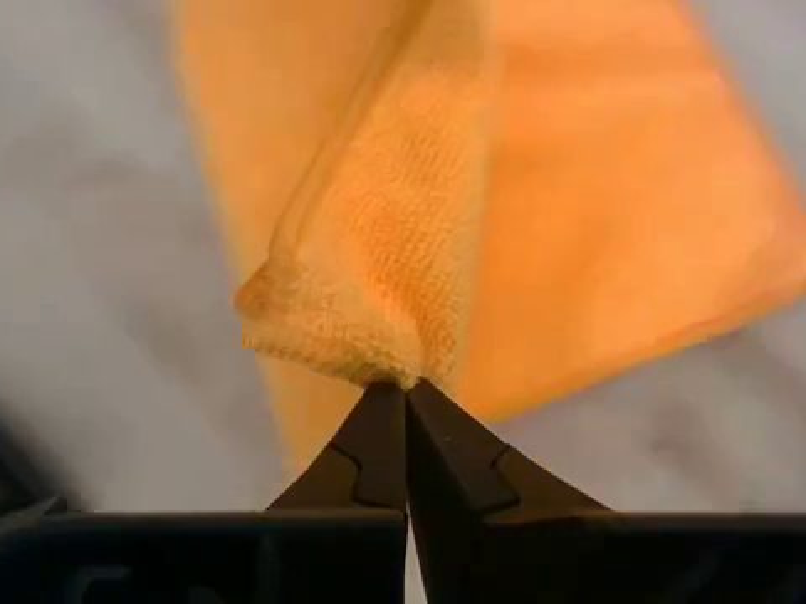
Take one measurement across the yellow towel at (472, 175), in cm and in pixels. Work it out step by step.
True size ≈ 17.9 cm
Edge pixels: (228, 236), (742, 108)
Size in the image = √((742 - 228)² + (236 - 108)²) = 530 px
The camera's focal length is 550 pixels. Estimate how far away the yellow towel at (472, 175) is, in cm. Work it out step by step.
Distance from the camera = focal length × true size / size in the image = 550 × 17.9 / 530 = 18.6 cm
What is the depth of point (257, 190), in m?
0.20
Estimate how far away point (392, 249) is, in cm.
12.5
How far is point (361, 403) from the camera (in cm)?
9.2
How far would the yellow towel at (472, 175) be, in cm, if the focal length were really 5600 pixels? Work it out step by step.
Distance from the camera = focal length × true size / size in the image = 5600 × 17.9 / 530 = 189.1 cm
